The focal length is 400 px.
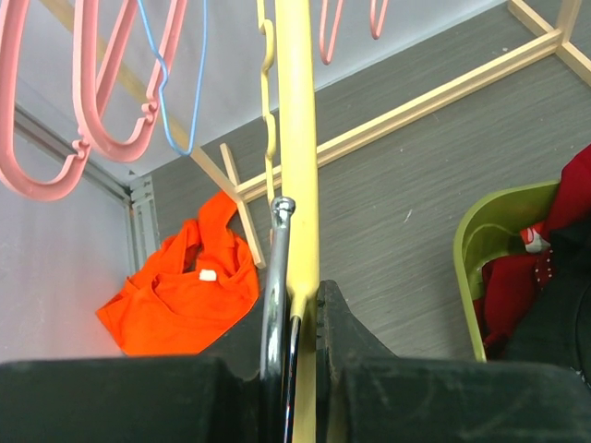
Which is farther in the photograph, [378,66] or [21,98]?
[378,66]

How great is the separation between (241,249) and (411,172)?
30.6 cm

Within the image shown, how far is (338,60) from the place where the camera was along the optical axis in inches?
30.22

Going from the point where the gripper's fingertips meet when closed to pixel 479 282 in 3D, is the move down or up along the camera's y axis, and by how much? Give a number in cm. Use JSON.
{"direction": "down", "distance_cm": 5.6}

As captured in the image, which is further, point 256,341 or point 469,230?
point 469,230

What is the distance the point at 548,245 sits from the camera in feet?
1.440

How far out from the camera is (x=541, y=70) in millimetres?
646

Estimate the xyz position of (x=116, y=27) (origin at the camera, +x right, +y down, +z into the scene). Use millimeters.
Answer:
(-185, -202, 417)

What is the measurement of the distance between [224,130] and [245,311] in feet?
1.271

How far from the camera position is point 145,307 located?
644mm

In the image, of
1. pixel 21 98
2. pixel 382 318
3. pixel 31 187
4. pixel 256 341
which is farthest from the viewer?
pixel 21 98

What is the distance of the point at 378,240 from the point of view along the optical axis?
613 millimetres

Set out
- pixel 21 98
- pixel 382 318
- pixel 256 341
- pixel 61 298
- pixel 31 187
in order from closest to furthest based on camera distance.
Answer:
pixel 256 341 < pixel 31 187 < pixel 382 318 < pixel 61 298 < pixel 21 98

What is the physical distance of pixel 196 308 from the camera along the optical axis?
0.616m

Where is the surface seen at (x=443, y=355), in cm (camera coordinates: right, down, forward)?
(19.4, 17.6, 51.4)

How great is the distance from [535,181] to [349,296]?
32.1 cm

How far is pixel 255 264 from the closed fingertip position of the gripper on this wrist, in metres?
0.500

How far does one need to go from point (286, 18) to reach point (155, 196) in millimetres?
745

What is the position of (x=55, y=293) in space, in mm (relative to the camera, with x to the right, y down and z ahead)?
(-359, 109, 601)

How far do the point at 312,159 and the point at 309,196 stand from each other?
1.2 cm

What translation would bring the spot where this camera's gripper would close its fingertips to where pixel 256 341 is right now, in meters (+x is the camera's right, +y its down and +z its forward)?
(-0.010, 0.007, -0.064)

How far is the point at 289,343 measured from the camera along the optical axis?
8.9 cm

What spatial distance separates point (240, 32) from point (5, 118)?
0.463 metres

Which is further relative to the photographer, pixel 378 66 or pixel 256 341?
pixel 378 66

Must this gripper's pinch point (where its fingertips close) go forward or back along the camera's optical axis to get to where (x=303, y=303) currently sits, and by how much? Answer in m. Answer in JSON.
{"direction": "back", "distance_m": 0.036}

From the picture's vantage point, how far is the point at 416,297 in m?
0.558

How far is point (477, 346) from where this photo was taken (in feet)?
1.179
